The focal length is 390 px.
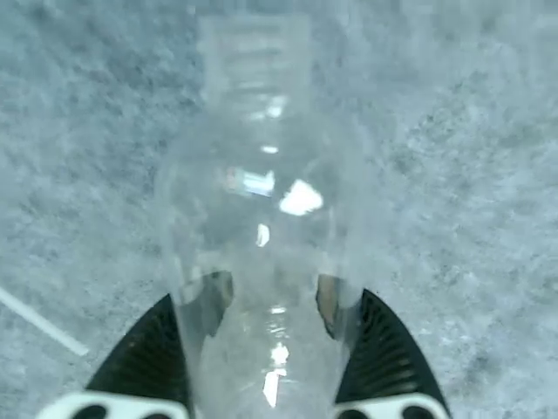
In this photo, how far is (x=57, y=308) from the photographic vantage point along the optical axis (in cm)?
14.4

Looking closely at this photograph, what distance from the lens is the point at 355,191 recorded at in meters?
0.132

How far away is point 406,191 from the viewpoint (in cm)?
12.3

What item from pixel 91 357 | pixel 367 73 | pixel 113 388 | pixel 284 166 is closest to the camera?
pixel 113 388

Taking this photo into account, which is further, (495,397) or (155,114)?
(495,397)

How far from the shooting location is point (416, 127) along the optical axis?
115mm

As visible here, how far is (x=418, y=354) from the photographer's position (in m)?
0.105

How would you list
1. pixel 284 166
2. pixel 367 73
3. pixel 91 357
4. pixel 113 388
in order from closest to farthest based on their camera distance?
pixel 113 388 < pixel 367 73 < pixel 284 166 < pixel 91 357

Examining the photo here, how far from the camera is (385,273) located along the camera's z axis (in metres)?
0.135

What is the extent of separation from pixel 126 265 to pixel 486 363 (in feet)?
0.450

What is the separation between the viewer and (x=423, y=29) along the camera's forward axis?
10.4 centimetres

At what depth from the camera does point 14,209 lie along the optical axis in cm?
12.8

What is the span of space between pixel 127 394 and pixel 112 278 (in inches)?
2.29

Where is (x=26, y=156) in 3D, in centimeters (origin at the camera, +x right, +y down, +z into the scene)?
(-8.0, -1.6, 12.0)

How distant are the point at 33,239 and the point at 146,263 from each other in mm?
38

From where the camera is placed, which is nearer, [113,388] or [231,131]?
[113,388]

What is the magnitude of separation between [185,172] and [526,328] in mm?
133

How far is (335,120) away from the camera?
11.8cm

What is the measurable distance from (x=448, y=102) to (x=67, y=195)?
119mm

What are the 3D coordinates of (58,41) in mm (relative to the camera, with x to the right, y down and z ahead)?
(-62, -46, 107)

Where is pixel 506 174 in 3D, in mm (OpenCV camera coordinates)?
(66, -11, 120)

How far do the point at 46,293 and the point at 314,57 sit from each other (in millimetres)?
123

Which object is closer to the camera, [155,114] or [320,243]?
[155,114]
